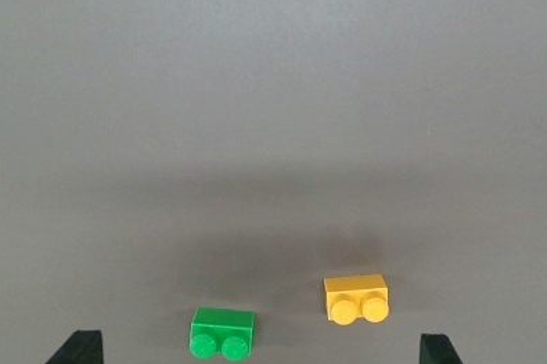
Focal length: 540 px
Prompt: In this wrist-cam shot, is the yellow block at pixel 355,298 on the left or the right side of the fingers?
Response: right

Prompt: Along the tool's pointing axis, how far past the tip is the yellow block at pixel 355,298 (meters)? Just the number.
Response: 0.368

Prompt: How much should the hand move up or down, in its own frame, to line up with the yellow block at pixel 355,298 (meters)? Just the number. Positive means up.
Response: -0.127

